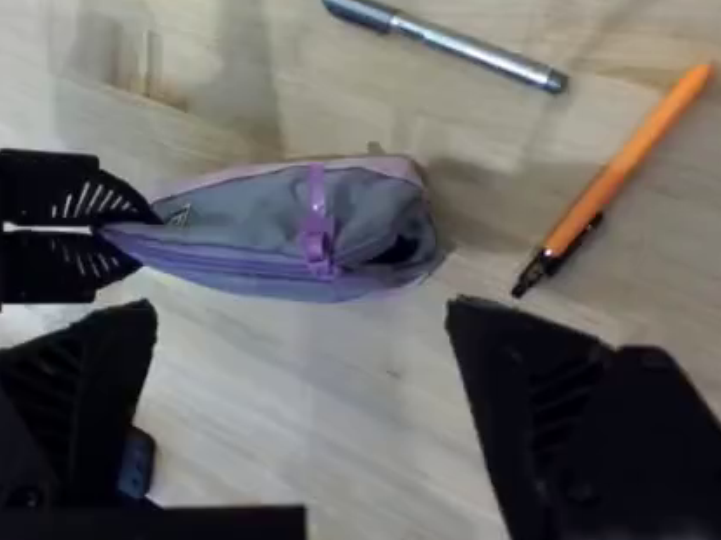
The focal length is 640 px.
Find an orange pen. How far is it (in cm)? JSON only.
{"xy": [612, 175], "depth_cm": 32.1}
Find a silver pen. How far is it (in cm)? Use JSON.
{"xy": [439, 40], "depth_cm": 34.2}
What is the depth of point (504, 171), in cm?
35.4
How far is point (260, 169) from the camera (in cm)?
39.6
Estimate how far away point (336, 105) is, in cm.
38.9
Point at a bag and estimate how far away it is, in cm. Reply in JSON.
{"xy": [253, 244], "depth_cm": 33.3}
